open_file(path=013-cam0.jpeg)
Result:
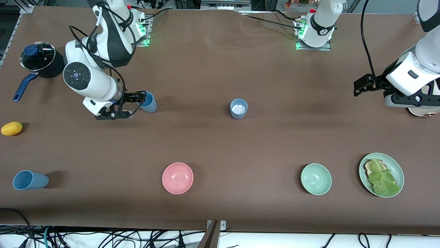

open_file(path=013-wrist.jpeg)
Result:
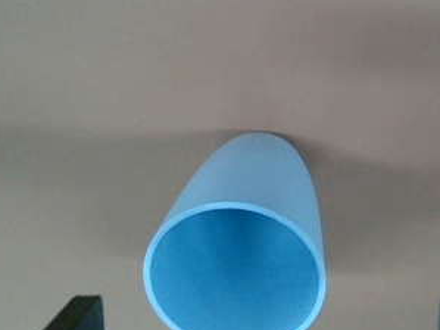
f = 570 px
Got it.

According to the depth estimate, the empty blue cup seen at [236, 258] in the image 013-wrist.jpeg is 12.5 inches from the camera.
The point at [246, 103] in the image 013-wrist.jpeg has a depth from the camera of 12.9 inches.
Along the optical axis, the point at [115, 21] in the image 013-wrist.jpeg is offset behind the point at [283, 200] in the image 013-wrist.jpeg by 2.8 inches.
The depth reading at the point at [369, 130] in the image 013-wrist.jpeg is 12.7 inches.
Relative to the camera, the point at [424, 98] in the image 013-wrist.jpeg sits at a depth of 12.1 inches.
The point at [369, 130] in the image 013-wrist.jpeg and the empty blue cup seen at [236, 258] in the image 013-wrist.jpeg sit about 4.1 inches from each other.
